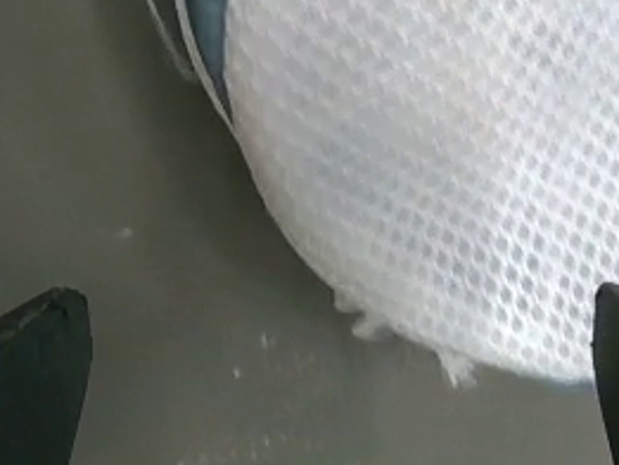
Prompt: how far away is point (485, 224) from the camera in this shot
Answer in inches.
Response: About 6.9in.

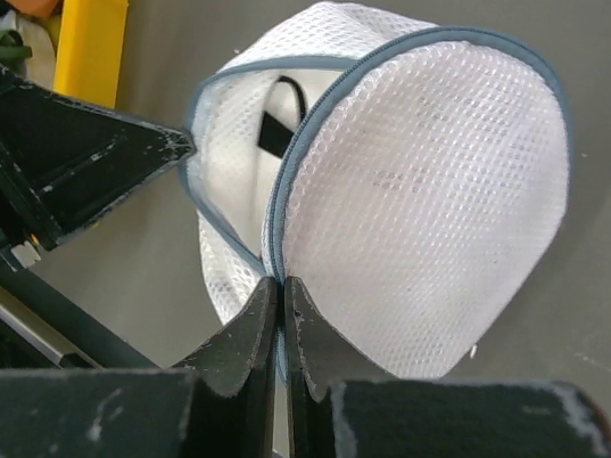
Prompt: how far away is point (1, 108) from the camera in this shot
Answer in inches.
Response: About 6.6in.

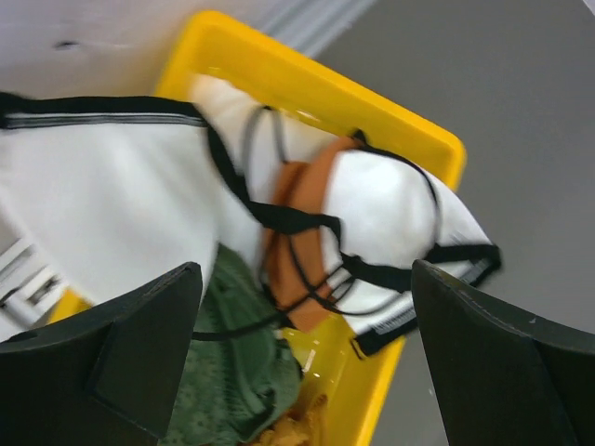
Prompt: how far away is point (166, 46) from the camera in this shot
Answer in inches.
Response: About 10.9in.

